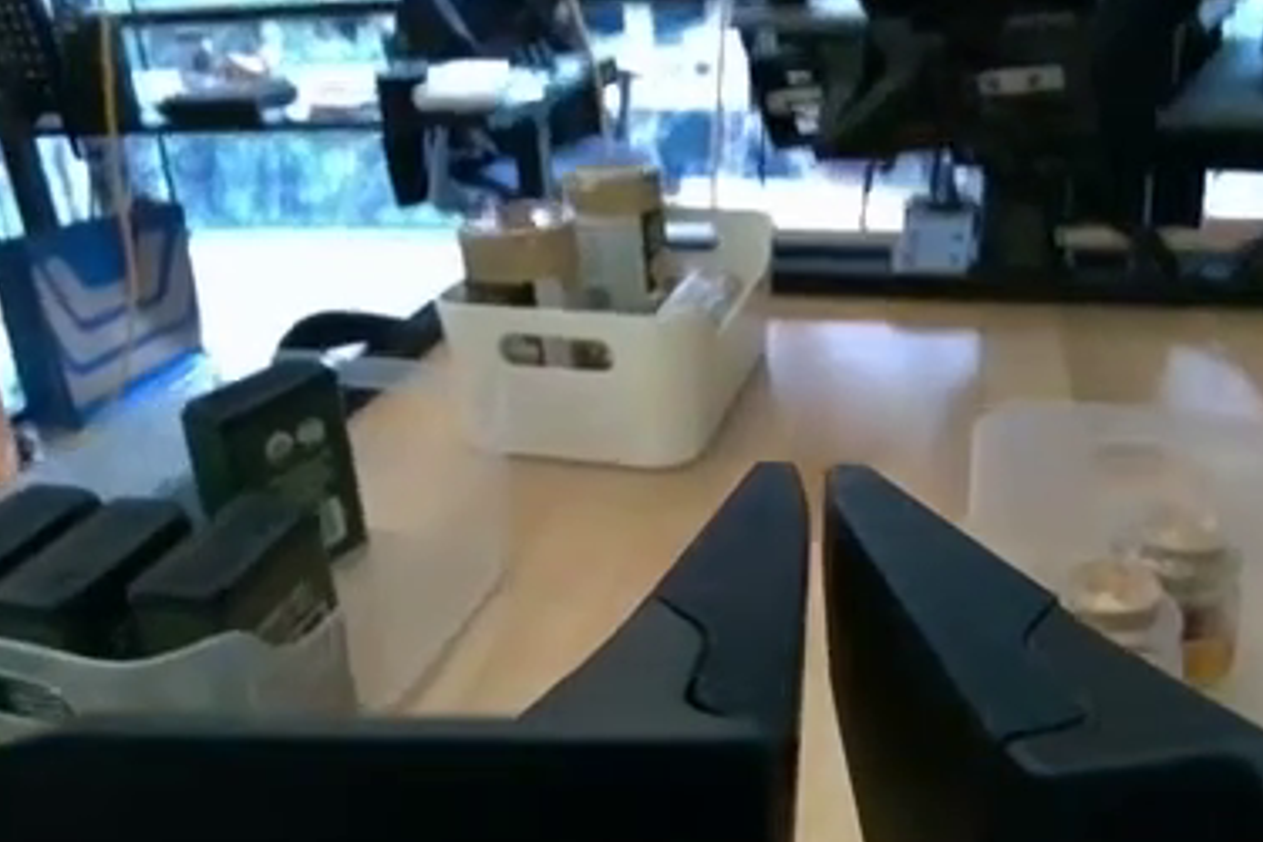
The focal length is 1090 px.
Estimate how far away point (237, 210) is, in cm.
346.6
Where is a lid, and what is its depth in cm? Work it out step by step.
Location: (516, 244)
Edges: (459, 240), (574, 240)
Size in the image = 574 - 459 = 115 px
Physical size ~ 5.4 cm
Depth = focal length * physical size / size in the image = 1090 * 5.4 / 115 = 51.2 cm
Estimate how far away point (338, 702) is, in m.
0.350
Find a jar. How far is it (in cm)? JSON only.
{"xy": [1116, 597], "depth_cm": 31.0}
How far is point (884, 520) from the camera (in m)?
0.090
